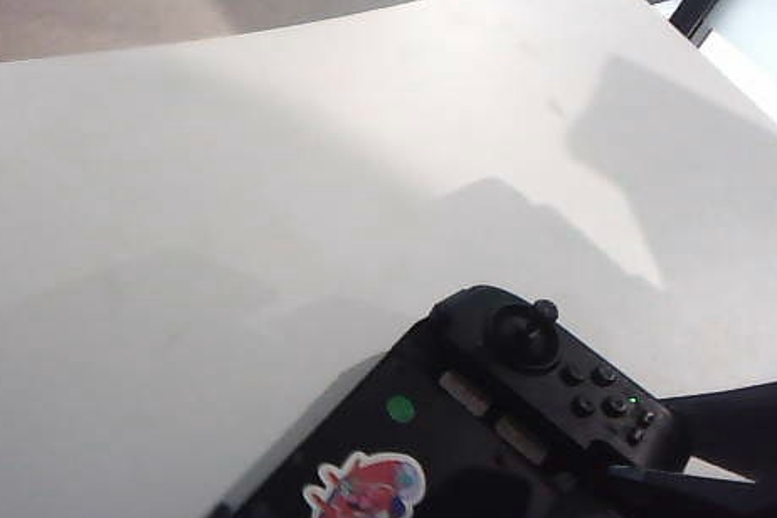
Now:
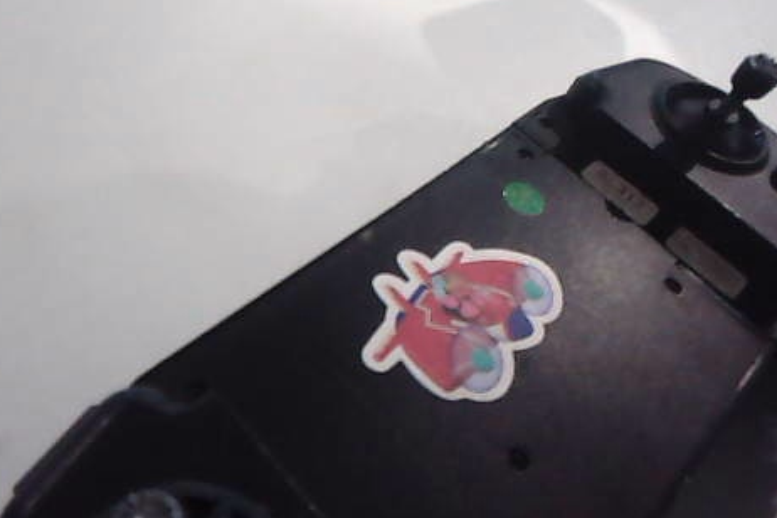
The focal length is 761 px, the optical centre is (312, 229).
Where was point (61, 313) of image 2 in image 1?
[211, 295]
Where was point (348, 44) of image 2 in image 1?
[402, 181]
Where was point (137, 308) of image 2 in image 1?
[248, 300]
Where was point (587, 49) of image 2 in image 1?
[568, 206]
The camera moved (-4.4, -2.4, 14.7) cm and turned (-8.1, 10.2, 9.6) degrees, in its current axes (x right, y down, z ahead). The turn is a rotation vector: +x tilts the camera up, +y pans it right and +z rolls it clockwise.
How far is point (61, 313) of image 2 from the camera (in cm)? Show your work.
In image 1: (211, 295)
Lens distortion: small
With the camera's turn undone = (211, 295) rotated by (8.1, -10.2, -9.6) degrees = (73, 216)
Parallax in y = 216 − 313 = -97 px
Pixels from centre = 216 − 229 = -13 px
Depth = (focal length × move down − pixels from centre × move ahead) ÷ parallax = (761 × (-2.4) − (-13) × 14.7) ÷ (-97) = (-1826.4 − (-191.1)) ÷ (-97) = -1635.3 ÷ (-97) = 16.9 cm
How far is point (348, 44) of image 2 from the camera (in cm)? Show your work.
In image 1: (402, 181)
Lens distortion: small
With the camera's turn undone = (402, 181) rotated by (8.1, -10.2, -9.6) degrees = (248, 69)
Parallax in x = 248 − 348 = -100 px
Pixels from centre = 248 − 312 = -64 px
Depth = (focal length × move right − pixels from centre × move ahead) ÷ parallax = (761 × (-4.4) − (-64) × 14.7) ÷ (-100) = (-3348.4 − (-940.8)) ÷ (-100) = -2407.6 ÷ (-100) = 24.1 cm
